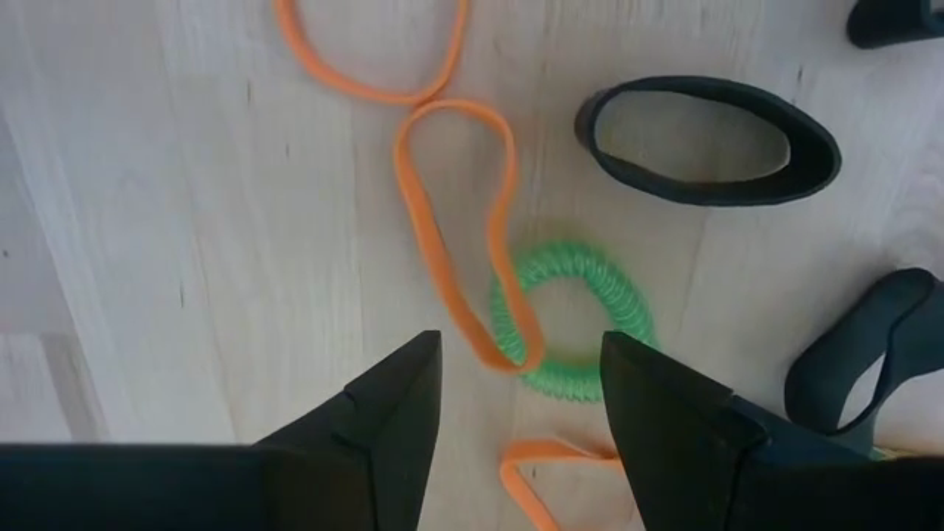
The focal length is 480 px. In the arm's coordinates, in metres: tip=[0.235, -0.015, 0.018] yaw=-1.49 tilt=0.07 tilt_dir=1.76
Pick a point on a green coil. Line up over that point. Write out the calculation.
Green coil: pixel (562, 378)
Spot straight below the gripper: (519, 307)
Offset right in the image ≈ 0.014 m
Offset up in the image ≈ -0.024 m
Image right, in the arm's axes = (cos(yaw), sin(yaw)) = (cos(-1.49), sin(-1.49)) = (0.081, -0.997)
Image up, in the arm's axes = (-sin(yaw), cos(yaw)) = (0.997, 0.081)
Move = offset right × image right + offset up × image up = 0.014 × (0.081, -0.997) + (-0.024) × (0.997, 0.081) = (-0.023, -0.016) m
New position = tip + move = (0.235, -0.015) + (-0.023, -0.016) = (0.212, -0.031) m
Distance to move = √((-0.023)² + (-0.016)²) = 0.028 m
Lined up already (within 0.02 m)? 0.028 ≥ 0.02, so no
